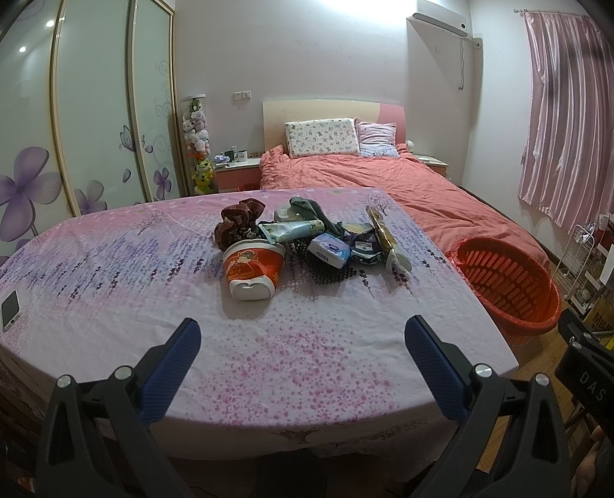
Between the tipped red noodle cup at (x=252, y=268) and the orange basket at (x=506, y=283), what's the distance? Measure in m.
0.575 m.

Estimate the distance from the camera to the spot at (x=460, y=78). Measure in m.
2.036 m.

Which one is closer to the lens, the dark snack bag at (x=364, y=241) or the orange basket at (x=506, y=283), in this image?
The dark snack bag.

How far from the plaid scrunchie at (x=239, y=222) is the gold wrapper at (x=381, y=232)? Measure in m.
0.222 m.

Tell me the distance from the viewpoint to the plaid scrunchie at (x=239, y=222). Measure in m.
0.371 m.

Distance of the blue tissue pack at (x=330, y=251) from the lens? Measure in m.
0.329 m.

how far is the blue tissue pack at (x=330, y=251) from the printed tube at (x=295, y=230) in real life
Measure in m.
0.057 m.

How far is the spot at (x=479, y=134) located from the dark snack bag at (x=364, y=241)? Measure in m.
3.181 m.

